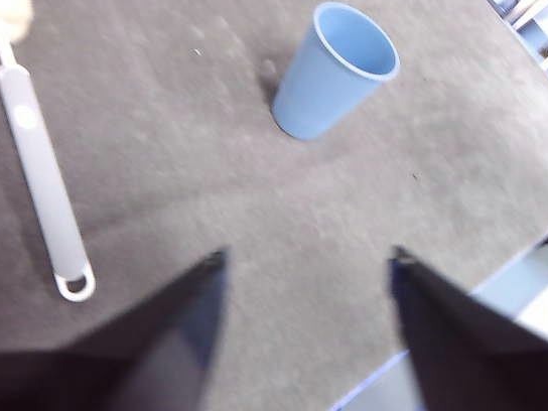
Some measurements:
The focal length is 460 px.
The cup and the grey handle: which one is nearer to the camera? The grey handle
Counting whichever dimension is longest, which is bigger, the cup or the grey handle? The grey handle
